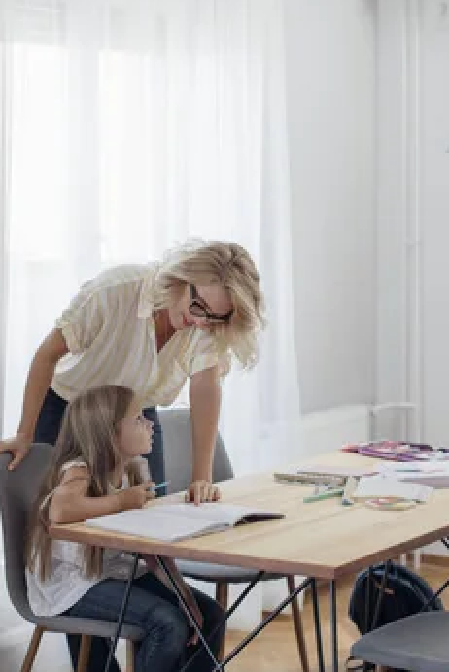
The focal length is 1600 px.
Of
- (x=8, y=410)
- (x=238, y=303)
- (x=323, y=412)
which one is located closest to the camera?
(x=238, y=303)

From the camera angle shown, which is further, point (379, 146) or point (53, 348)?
point (379, 146)

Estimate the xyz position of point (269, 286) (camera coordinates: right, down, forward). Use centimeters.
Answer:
(16, -18, 581)

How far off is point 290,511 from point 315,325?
245cm

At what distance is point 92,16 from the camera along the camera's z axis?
15.8 feet

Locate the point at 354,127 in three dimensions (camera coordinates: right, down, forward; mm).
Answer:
(532, -855, 6539)

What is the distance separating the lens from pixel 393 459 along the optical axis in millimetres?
4723

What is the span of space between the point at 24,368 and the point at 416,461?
1.19m

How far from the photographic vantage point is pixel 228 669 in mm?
5221

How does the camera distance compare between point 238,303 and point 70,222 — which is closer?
point 238,303

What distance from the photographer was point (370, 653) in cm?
378

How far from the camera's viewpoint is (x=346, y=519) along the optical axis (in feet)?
12.8

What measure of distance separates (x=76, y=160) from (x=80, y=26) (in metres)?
0.40

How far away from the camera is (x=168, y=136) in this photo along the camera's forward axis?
517cm

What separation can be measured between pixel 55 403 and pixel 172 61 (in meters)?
1.39

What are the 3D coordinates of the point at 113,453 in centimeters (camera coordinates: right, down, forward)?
(-28, 29, 396)

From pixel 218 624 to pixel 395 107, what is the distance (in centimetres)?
300

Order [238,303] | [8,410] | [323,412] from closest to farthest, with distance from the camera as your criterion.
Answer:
[238,303] < [8,410] < [323,412]

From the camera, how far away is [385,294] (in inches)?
261

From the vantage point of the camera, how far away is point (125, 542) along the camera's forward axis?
144 inches

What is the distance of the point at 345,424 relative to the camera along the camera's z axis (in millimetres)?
6439

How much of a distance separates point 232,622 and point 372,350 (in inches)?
61.4

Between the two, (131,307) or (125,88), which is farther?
(125,88)
